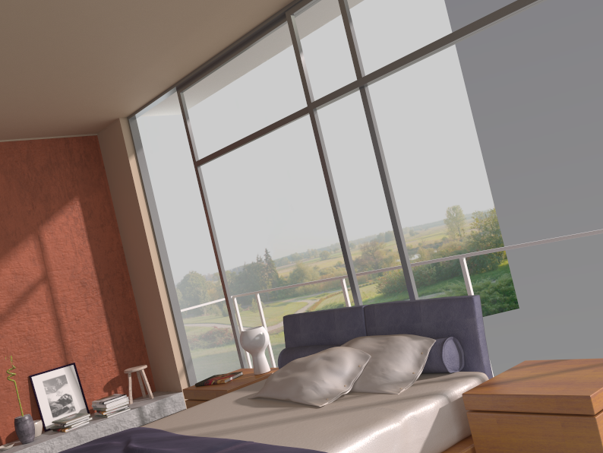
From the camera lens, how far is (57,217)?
6.93 meters

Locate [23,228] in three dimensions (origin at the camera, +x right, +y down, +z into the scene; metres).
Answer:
(-2.78, 0.02, 6.69)

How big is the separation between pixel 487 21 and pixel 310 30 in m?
2.15

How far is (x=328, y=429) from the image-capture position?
3055mm

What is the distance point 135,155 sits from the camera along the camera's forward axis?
698 cm

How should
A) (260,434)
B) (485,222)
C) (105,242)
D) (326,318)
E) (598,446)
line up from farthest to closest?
(485,222) > (105,242) > (326,318) > (260,434) > (598,446)

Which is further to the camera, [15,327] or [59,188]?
[59,188]

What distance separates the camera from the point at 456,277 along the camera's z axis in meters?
23.9

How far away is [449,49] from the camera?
953 inches

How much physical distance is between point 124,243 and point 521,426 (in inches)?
207

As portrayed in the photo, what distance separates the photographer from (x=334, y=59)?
79.2 ft

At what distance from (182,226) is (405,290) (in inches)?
324

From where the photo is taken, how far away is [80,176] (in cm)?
717

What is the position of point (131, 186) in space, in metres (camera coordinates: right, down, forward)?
(-1.76, -0.41, 6.96)

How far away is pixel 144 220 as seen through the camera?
692 centimetres

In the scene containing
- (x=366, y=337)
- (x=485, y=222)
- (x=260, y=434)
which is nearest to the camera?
(x=260, y=434)

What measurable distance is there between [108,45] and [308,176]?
1913cm

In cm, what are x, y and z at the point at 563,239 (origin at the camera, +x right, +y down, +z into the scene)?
(172, 8, 445)

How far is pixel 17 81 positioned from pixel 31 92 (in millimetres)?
327

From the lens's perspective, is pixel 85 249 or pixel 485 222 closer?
pixel 85 249

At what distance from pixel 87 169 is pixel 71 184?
0.26 meters

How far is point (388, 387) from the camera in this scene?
3498 millimetres

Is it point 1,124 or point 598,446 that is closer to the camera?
point 598,446
